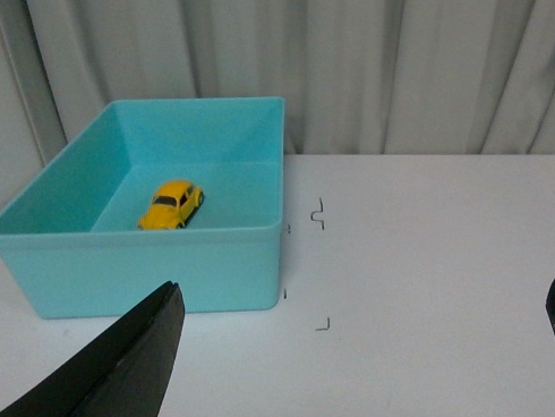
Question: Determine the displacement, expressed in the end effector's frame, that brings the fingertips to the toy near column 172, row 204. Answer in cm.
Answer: left: 16.9 centimeters, then down: 19.5 centimeters, then forward: 34.9 centimeters

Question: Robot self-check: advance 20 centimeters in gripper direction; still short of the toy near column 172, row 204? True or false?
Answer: true

